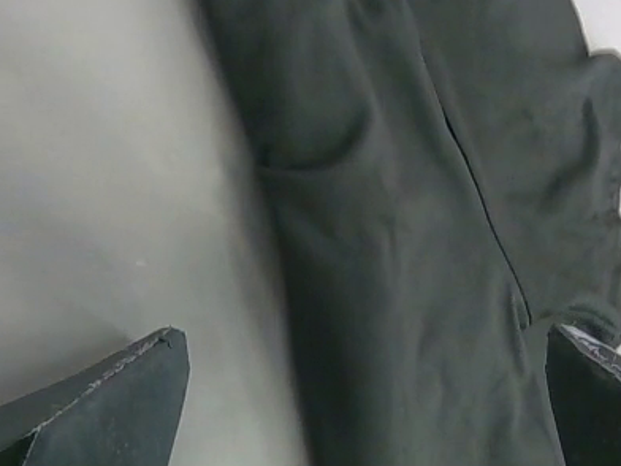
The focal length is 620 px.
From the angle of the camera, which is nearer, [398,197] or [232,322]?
[232,322]

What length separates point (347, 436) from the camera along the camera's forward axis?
17.7cm

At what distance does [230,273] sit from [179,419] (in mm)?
42

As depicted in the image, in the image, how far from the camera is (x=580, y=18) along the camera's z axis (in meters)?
0.33

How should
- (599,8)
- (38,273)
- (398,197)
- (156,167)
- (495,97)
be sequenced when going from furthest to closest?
(599,8), (495,97), (398,197), (156,167), (38,273)

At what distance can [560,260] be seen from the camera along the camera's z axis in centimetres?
26.9

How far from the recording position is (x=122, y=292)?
0.15 m

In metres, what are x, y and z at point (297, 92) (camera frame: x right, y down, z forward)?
(-0.004, -0.039, 0.178)

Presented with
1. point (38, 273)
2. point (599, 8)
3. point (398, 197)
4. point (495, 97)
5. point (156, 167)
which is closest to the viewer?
point (38, 273)

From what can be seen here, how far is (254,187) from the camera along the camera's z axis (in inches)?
7.00

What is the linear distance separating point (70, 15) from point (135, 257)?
0.190ft

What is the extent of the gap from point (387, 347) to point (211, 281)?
0.188 feet

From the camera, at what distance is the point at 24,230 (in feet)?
0.45

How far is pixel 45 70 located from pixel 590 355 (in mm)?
132

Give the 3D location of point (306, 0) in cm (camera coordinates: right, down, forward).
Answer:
(-0.1, -6.7, 18.4)

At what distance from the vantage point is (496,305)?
225mm

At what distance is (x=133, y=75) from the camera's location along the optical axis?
158 millimetres

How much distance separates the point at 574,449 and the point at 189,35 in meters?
0.14

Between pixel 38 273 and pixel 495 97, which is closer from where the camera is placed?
pixel 38 273

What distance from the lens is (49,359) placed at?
138 millimetres

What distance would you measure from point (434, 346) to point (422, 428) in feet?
0.09

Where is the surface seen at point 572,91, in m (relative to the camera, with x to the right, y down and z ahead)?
(0.126, -0.068, 0.290)

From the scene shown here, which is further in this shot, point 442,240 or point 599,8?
point 599,8
